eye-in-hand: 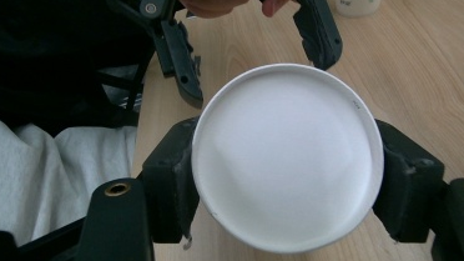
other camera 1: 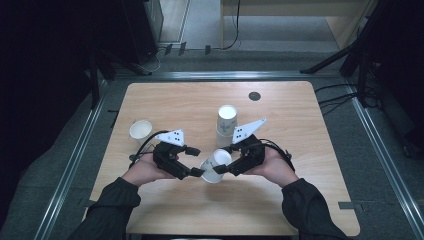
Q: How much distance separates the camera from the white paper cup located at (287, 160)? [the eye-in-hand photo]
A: 0.079 metres
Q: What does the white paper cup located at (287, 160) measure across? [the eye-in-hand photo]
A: 0.053 metres
